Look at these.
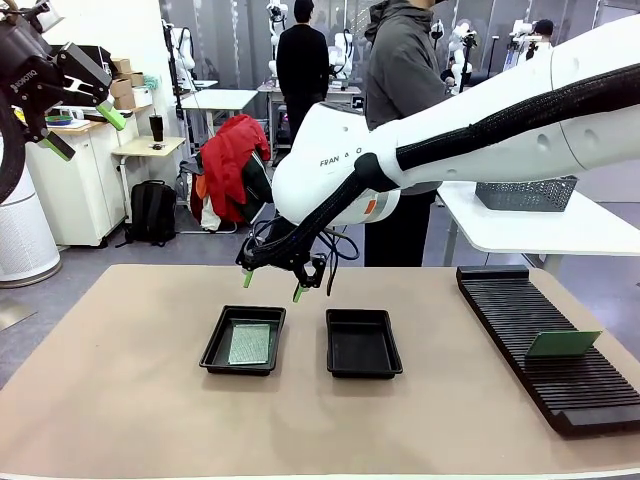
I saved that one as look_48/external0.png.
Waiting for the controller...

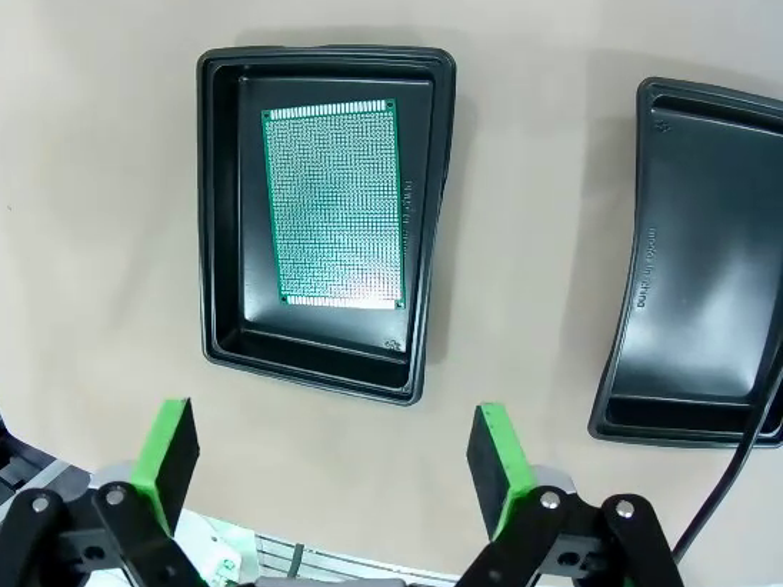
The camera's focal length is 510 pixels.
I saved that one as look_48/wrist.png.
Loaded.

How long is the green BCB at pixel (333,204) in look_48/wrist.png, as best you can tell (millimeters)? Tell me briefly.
120 millimetres end to end.
